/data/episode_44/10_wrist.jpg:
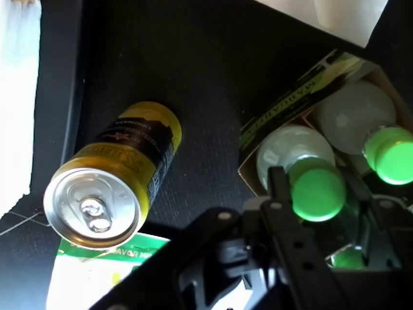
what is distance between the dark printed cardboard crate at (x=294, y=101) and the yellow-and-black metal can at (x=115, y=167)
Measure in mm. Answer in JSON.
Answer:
{"result_mm": 138}
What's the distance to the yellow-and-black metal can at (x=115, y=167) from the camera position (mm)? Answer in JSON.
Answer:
{"result_mm": 210}
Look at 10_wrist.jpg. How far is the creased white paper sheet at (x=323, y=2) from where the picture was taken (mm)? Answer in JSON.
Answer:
{"result_mm": 278}
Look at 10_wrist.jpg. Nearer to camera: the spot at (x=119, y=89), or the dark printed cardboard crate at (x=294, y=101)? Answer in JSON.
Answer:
{"result": "dark printed cardboard crate at (x=294, y=101)"}
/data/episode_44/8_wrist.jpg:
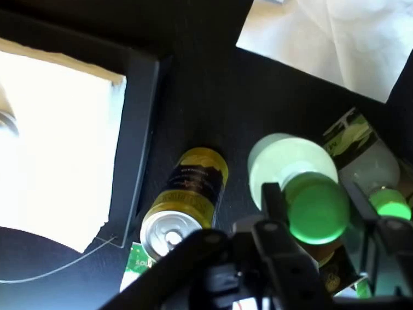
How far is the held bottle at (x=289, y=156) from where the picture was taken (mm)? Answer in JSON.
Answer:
{"result_mm": 201}
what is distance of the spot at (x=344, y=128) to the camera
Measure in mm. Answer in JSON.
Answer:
{"result_mm": 382}
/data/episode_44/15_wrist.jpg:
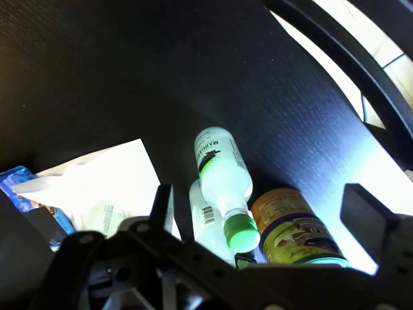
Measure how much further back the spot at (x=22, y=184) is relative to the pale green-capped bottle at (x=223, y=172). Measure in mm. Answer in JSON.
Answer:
{"result_mm": 56}
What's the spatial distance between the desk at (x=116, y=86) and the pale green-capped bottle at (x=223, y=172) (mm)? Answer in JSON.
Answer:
{"result_mm": 152}
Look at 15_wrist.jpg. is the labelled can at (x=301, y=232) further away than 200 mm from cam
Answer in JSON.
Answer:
{"result": true}
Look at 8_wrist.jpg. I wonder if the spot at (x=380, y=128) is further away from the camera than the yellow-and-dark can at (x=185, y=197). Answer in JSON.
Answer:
{"result": true}
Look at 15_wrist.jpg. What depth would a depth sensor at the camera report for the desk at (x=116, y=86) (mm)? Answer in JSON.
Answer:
{"result_mm": 335}
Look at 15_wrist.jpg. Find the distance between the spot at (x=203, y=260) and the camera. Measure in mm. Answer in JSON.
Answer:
{"result_mm": 89}
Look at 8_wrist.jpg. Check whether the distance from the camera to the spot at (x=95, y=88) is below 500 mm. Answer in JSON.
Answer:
{"result": true}
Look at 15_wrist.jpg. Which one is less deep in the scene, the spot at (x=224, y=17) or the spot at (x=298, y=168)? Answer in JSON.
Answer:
{"result": "spot at (x=224, y=17)"}
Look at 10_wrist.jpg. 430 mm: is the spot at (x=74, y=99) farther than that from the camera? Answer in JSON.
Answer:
{"result": false}
